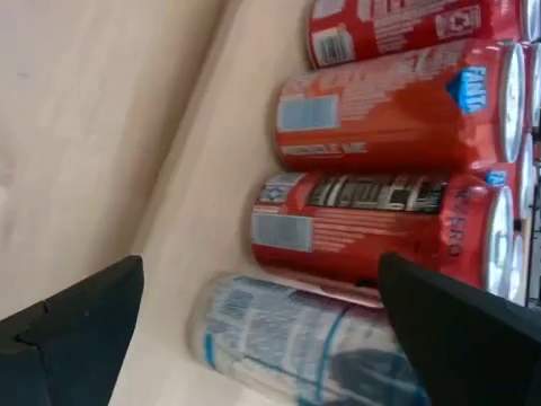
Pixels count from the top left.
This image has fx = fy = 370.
Query: In order to align with the pale blue can at (290, 332), should the arm translate left or right? Reply in plain English.
Result: Right, no doubt.
